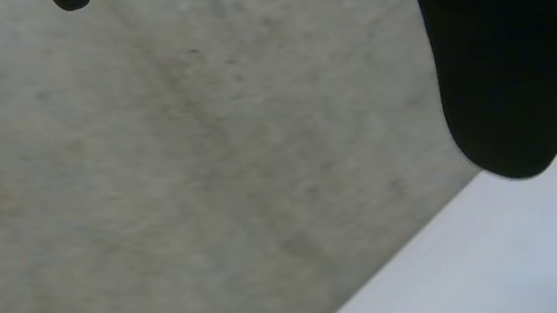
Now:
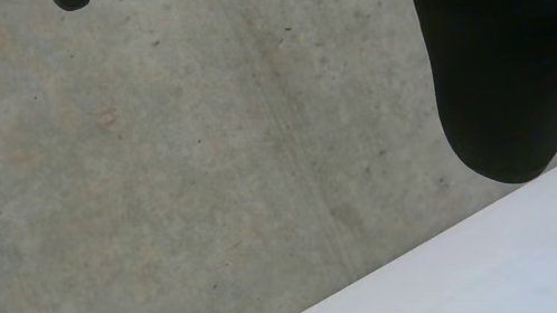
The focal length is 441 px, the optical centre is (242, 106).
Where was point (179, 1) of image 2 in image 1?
[61, 43]
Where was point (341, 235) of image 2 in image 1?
[299, 271]
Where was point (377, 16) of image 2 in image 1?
[289, 19]
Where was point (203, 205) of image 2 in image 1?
[130, 273]
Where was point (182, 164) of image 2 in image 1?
[97, 230]
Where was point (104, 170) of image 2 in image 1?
[0, 259]
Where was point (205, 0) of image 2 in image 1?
[91, 36]
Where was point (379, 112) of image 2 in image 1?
[313, 123]
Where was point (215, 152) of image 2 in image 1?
[133, 207]
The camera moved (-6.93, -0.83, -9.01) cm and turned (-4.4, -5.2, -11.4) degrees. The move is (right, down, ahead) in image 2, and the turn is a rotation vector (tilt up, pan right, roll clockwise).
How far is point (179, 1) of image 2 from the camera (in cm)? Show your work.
In image 1: (61, 43)
Lens distortion: small
With the camera's turn undone = (61, 43) rotated by (4.4, 5.2, 11.4) degrees = (122, -20)
Parallax in x = 122 - 179 = -57 px
Pixels from centre = 122 - 242 = -120 px
Depth = (focal length * move right - pixels from centre * move ahead) / parallax = (441 * (-6.93) - (-120) * (-9.01)) / (-57) = (-3056.13 - 1081.2) / (-57) = -4137.33 / (-57) = 72.6 cm
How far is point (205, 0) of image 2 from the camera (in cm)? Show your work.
In image 1: (91, 36)
Lens distortion: small
With the camera's turn undone = (91, 36) rotated by (4.4, 5.2, 11.4) degrees = (152, -21)
Parallax in x = 152 - 205 = -53 px
Pixels from centre = 152 - 242 = -90 px
Depth = (focal length * move right - pixels from centre * move ahead) / parallax = (441 * (-6.93) - (-90) * (-9.01)) / (-53) = (-3056.13 - 810.9) / (-53) = -3867.03 / (-53) = 73.0 cm
